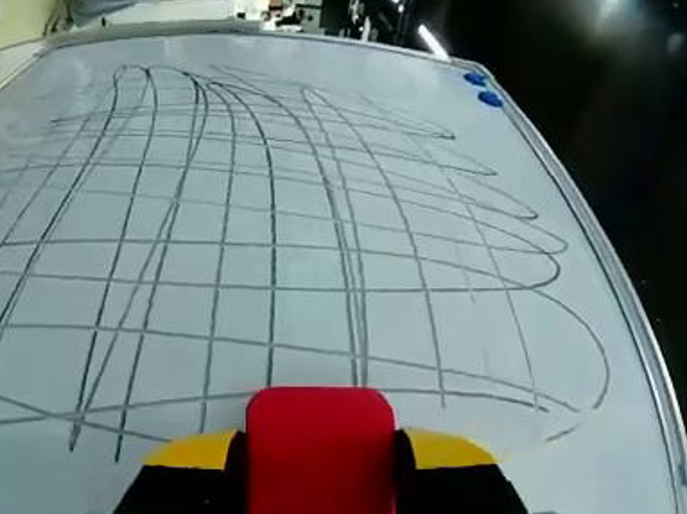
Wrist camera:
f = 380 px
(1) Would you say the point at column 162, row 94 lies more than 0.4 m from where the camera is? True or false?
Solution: False.
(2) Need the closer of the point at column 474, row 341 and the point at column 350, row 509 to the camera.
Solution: The point at column 350, row 509 is in front.
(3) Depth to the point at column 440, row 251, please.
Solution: Its depth is about 0.199 m.
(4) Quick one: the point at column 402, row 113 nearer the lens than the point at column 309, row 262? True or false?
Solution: False.
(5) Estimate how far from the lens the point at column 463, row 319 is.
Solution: Approximately 0.173 m.
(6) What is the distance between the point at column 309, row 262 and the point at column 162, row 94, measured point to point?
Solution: approx 0.215 m
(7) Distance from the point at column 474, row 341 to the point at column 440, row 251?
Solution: That's roughly 0.054 m.
